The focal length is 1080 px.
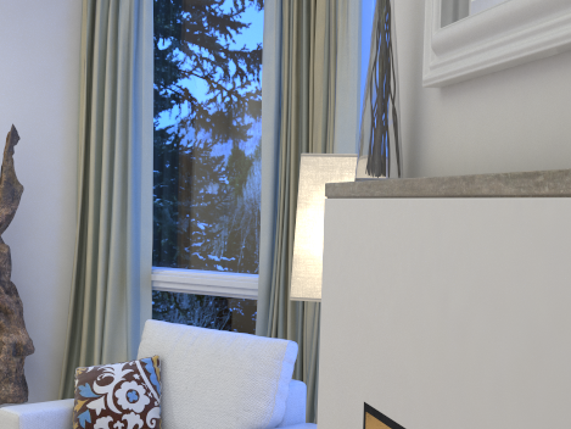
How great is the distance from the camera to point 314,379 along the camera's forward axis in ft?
12.4

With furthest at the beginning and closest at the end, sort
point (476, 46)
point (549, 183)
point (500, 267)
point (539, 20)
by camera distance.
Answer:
point (476, 46), point (539, 20), point (500, 267), point (549, 183)

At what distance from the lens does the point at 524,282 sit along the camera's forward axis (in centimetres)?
119

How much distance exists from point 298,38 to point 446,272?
8.65ft

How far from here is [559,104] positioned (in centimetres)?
135

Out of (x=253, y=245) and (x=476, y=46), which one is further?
(x=253, y=245)

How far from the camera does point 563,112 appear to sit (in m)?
1.34

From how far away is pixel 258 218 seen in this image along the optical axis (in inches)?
164

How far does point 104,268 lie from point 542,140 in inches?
124

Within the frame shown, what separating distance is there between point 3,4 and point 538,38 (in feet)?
11.6

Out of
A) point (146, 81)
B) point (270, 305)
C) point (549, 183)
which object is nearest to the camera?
point (549, 183)

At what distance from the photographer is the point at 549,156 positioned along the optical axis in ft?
4.49

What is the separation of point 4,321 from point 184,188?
2.95 ft

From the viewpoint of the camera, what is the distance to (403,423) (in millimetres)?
1555

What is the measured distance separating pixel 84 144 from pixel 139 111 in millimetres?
295

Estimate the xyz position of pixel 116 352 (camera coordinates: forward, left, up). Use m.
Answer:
(4.34, 0.69, -0.56)

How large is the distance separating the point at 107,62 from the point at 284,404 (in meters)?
1.84

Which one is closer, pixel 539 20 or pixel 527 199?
pixel 527 199

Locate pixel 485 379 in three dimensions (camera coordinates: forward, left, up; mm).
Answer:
(1283, -229, -191)

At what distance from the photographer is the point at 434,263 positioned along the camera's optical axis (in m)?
1.46

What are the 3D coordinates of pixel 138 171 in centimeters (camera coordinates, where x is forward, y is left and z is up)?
(431, 59, 17)

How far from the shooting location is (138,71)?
4.31 metres
